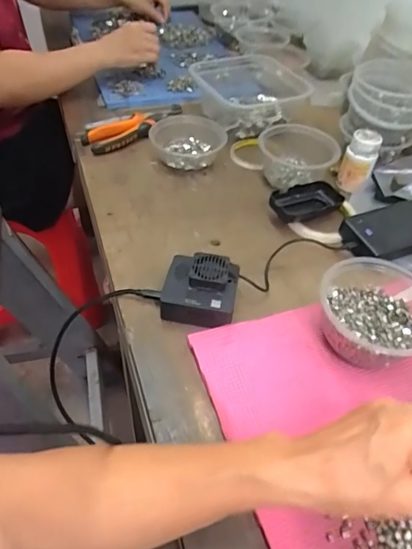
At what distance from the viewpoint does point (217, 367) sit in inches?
16.55

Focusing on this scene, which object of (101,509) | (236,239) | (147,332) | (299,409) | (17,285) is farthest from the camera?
(17,285)

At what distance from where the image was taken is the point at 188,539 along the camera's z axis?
1.073 feet

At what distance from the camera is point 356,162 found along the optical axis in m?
0.606

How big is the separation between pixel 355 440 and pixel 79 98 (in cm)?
68.7

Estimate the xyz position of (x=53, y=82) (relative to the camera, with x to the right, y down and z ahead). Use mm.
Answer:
(-262, -330, 735)

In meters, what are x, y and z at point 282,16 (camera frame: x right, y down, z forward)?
(0.183, -0.614, 1.020)

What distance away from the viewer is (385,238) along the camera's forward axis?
53.4 cm

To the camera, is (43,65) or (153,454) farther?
(43,65)

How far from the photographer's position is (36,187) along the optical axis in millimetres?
884

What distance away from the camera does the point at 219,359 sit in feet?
1.395

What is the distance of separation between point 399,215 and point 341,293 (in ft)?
0.599

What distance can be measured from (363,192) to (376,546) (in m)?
0.465

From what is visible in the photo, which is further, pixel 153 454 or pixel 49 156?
pixel 49 156

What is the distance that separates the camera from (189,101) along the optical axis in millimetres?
792

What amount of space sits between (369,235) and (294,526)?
34.9 centimetres

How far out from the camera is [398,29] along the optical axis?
0.683 m

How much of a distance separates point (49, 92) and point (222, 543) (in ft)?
2.424

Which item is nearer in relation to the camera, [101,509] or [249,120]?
[101,509]

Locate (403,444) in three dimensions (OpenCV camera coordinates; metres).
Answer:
(0.125, 0.108, 0.271)

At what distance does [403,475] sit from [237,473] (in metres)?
0.104

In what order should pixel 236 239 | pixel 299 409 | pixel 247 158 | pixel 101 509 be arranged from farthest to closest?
1. pixel 247 158
2. pixel 236 239
3. pixel 299 409
4. pixel 101 509

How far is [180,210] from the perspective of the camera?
23.20 inches
